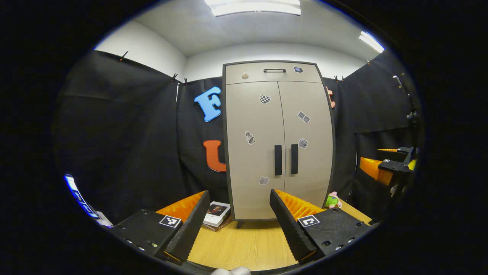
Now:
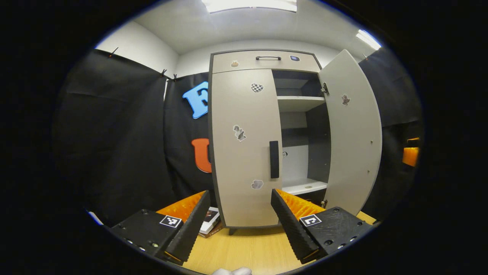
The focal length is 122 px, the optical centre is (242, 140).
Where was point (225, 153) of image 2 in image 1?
[238, 155]
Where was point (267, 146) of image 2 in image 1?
[272, 149]
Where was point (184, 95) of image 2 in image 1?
[196, 99]
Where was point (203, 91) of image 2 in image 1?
[214, 96]
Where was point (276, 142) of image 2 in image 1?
[280, 146]
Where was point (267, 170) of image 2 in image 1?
[272, 169]
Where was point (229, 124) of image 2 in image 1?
[241, 130]
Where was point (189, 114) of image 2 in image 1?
[200, 117]
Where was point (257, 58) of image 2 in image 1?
[264, 70]
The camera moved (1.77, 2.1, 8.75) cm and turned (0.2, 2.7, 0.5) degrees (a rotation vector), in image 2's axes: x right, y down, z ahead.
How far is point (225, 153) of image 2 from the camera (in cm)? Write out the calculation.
Same point in image 1: (238, 155)
Lens distortion: small
With the camera's turn undone = (238, 155) rotated by (-0.2, -2.7, -0.5) degrees = (232, 156)
Shift in x = 232 - 225 = 7 px, too small to triangulate
Depth ≈ 42.4 cm
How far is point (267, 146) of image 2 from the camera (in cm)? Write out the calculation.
Same point in image 1: (272, 149)
Lens distortion: small
With the camera's turn undone = (272, 149) rotated by (-0.2, -2.7, -0.5) degrees = (266, 149)
Shift in y = 149 - 146 = 3 px, too small to triangulate
Depth ≈ 42.3 cm
